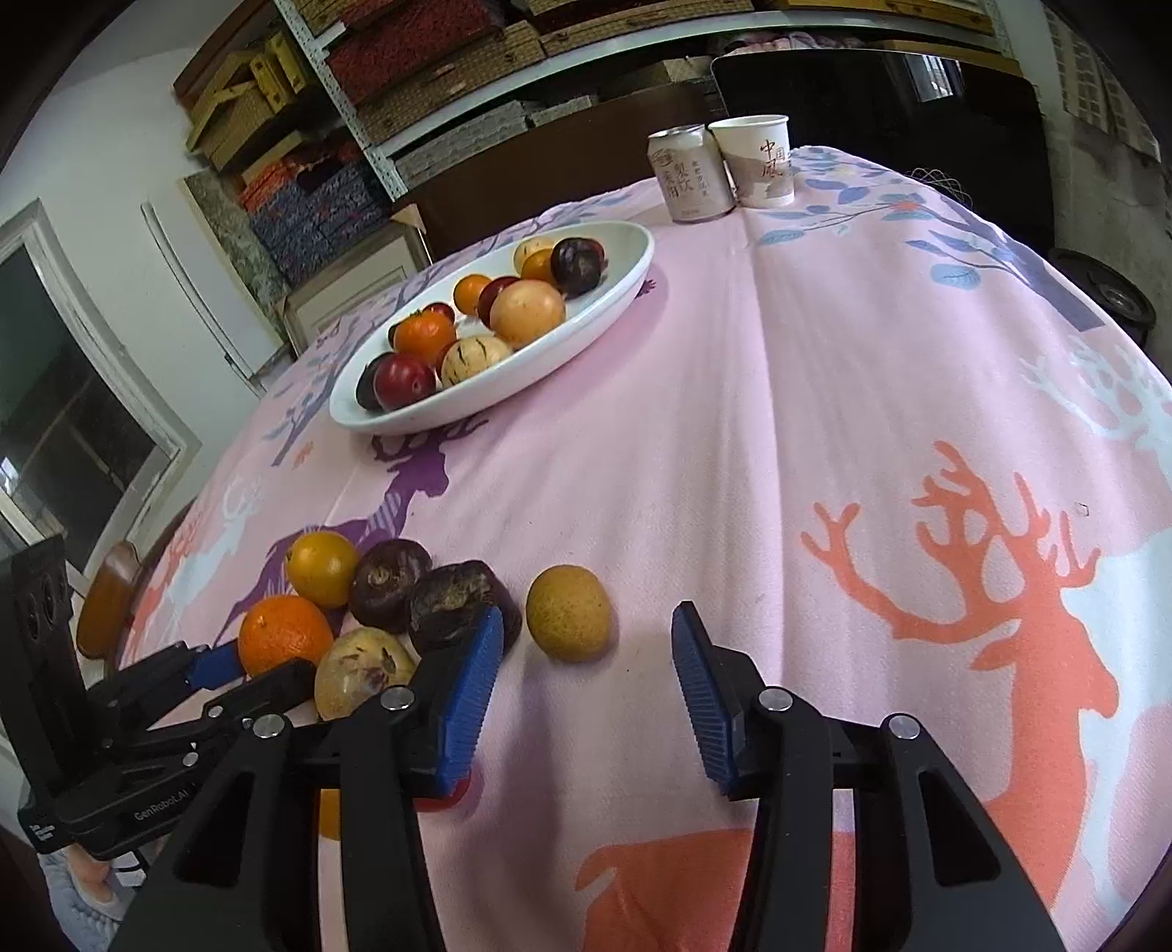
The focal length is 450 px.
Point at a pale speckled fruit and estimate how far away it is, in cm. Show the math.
Position in the image: (568, 606)
Edge pixels: (568, 565), (568, 661)
Size in the image = 661 − 565 = 96 px
Real size ≈ 2.8 cm
Depth = focal length × real size ÷ size in the image = 450 × 2.8 ÷ 96 = 13.1 cm
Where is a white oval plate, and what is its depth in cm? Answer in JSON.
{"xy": [628, 242], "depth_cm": 28.8}
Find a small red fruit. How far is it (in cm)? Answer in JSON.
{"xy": [404, 378], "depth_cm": 24.3}
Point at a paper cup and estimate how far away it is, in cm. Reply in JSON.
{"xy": [754, 143], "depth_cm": 26.7}
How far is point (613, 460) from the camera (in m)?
0.185
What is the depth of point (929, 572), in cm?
10.2
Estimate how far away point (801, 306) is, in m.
0.199
